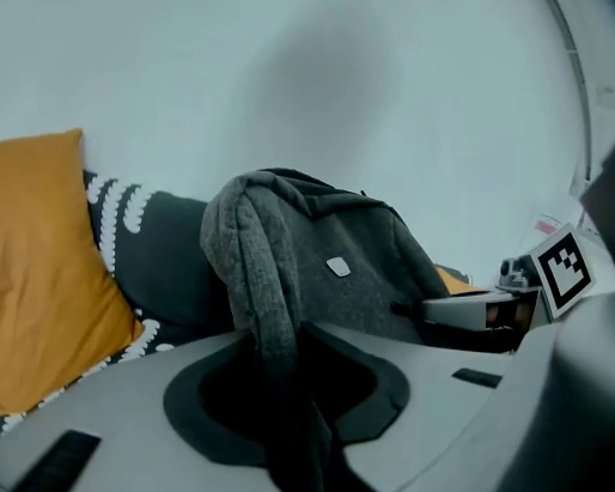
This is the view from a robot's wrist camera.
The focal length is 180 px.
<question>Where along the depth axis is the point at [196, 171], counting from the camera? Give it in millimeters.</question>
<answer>about 318 mm</answer>
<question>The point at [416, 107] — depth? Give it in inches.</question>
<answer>about 13.0 in</answer>
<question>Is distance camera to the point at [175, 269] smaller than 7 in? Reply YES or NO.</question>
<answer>NO</answer>
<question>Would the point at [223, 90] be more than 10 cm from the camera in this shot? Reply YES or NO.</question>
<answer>YES</answer>
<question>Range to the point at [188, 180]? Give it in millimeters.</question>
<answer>about 321 mm</answer>
